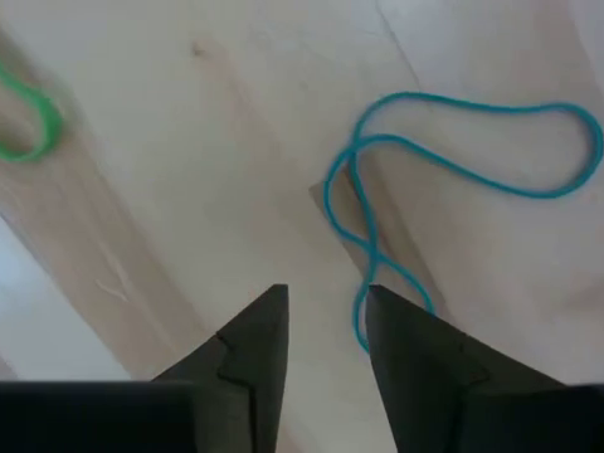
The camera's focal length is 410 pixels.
pixel (189,30) depth	11.9 cm.
camera-to-pixel (374,55) distance	12.1 cm.
pixel (354,79) z distance from camera	12.3 cm.
pixel (199,320) z-depth	14.7 cm.
viewer distance to pixel (550,48)	12.0 cm.
farther of pixel (337,303) and pixel (458,410)	Pixel (337,303).
pixel (199,320) / pixel (374,55) distance	10.5 cm.
